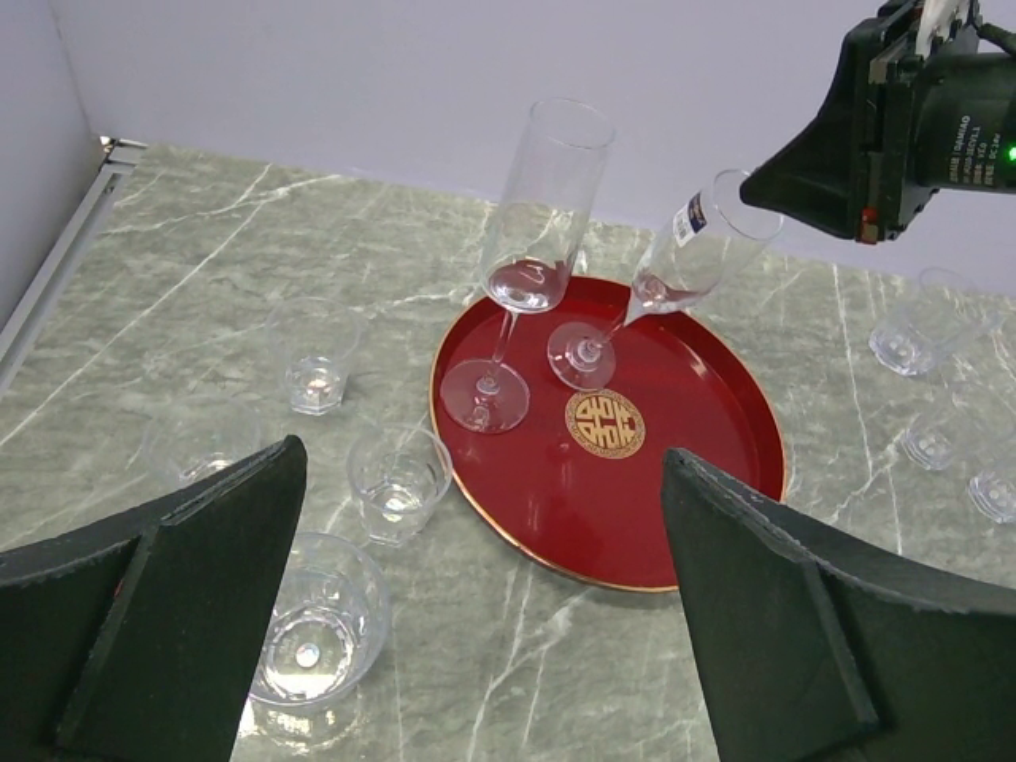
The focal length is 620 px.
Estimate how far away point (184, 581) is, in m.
0.10
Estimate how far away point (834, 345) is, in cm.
66.2
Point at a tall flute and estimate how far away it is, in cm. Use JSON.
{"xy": [542, 207], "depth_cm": 35.0}
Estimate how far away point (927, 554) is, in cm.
52.3
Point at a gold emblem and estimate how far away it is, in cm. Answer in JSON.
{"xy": [605, 423], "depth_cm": 52.4}
